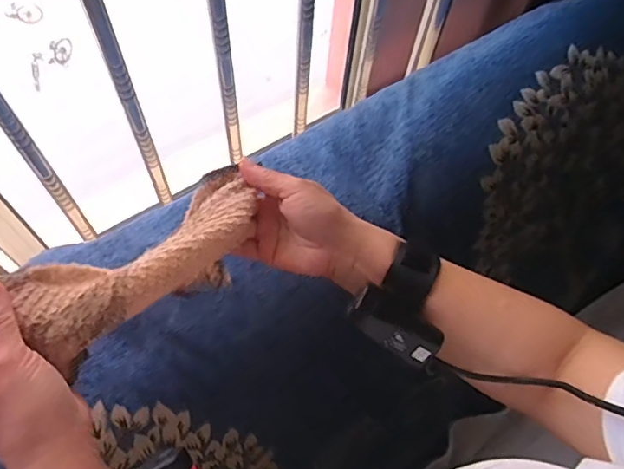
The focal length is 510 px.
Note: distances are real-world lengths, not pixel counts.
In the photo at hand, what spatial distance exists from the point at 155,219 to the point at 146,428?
22.6 cm

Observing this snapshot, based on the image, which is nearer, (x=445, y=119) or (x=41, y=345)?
(x=41, y=345)

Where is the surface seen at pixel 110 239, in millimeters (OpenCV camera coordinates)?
(-222, 6, 558)

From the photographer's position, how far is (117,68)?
0.539 metres

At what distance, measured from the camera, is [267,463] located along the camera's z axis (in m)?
0.567

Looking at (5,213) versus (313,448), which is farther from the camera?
(5,213)

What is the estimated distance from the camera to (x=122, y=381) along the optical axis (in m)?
0.465

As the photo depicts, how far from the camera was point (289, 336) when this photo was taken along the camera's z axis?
54.7 cm

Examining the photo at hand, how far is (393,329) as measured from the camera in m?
0.363

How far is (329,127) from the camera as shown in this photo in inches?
25.53

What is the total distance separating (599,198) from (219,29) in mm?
576

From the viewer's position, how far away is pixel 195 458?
49.9 centimetres

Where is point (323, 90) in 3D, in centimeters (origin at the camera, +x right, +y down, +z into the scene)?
(3.1, -39.4, 143.6)

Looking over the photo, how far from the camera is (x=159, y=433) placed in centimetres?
47.3

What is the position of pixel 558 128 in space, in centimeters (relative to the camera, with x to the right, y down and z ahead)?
(31.3, -13.4, 67.0)

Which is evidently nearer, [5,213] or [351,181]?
[351,181]

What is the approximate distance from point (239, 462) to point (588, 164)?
0.600 m

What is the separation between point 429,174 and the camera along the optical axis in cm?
60.1

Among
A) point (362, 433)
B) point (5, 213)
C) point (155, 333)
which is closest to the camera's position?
point (155, 333)

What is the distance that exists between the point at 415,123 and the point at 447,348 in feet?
1.082

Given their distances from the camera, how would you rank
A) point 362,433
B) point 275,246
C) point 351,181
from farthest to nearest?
1. point 362,433
2. point 351,181
3. point 275,246

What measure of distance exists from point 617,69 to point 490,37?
168 millimetres

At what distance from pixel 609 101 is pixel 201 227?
60.4 cm
